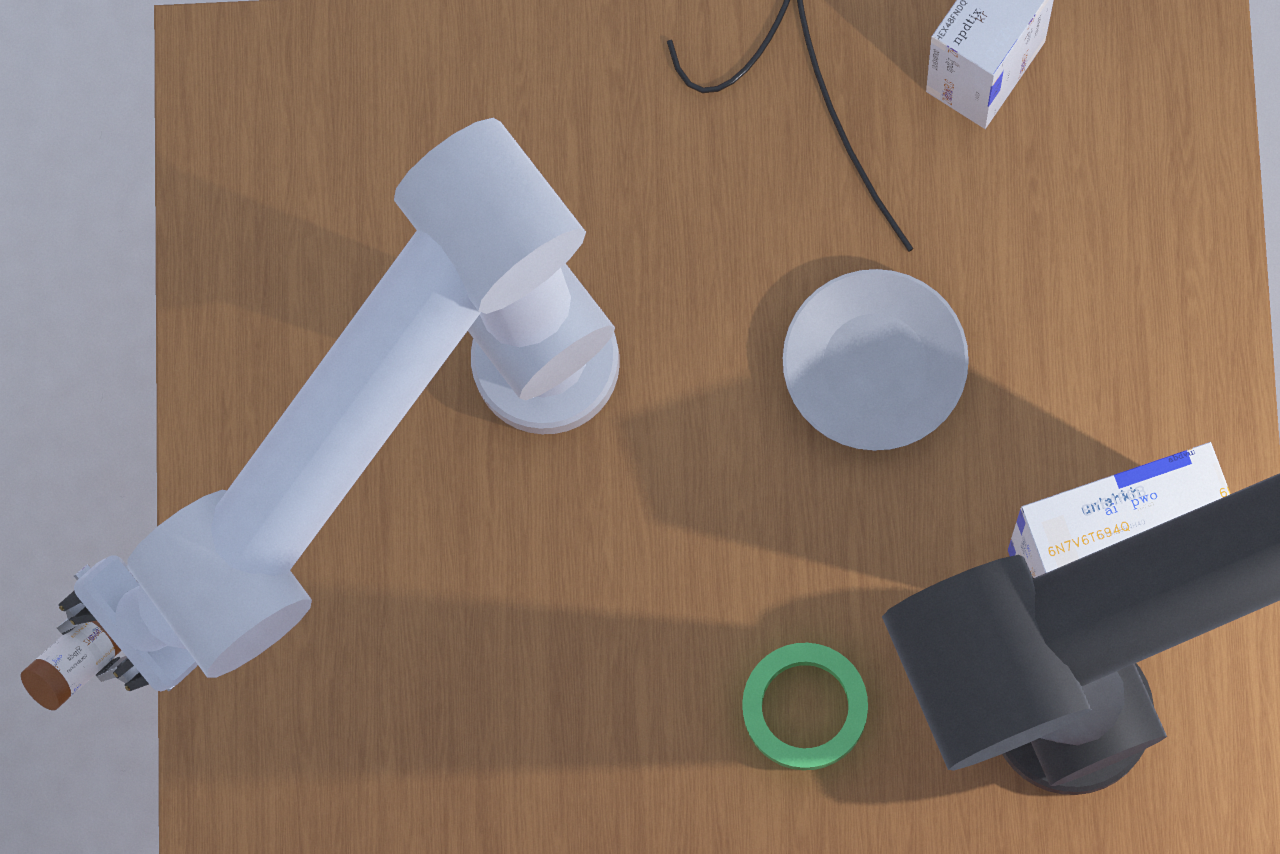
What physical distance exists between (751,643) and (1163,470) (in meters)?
0.424

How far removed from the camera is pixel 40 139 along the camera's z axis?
13.888 feet

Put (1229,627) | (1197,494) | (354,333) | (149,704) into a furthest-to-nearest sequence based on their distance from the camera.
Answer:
(149,704) > (1229,627) > (1197,494) > (354,333)

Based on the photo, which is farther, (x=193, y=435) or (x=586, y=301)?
(x=193, y=435)

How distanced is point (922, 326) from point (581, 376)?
1.012ft

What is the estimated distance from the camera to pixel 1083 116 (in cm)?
323.7

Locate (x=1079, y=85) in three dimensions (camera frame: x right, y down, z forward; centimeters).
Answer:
(39.8, -30.9, 324.3)

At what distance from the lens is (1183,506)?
9.640ft

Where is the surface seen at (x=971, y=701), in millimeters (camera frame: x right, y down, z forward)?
(223, 185, 2410)

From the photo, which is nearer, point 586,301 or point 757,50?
point 586,301

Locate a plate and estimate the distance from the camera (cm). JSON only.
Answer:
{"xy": [875, 359], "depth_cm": 319.8}

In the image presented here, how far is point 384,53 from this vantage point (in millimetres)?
3282

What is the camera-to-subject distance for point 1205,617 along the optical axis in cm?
246.0

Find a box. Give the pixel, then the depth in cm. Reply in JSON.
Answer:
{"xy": [984, 53], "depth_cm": 308.0}

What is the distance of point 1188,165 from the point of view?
3.223 metres

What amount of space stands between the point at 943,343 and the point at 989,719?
2.727 feet

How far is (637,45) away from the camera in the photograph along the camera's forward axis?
327.1 centimetres

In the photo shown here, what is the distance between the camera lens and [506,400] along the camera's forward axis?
3.176m

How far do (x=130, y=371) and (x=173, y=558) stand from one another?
144.9cm
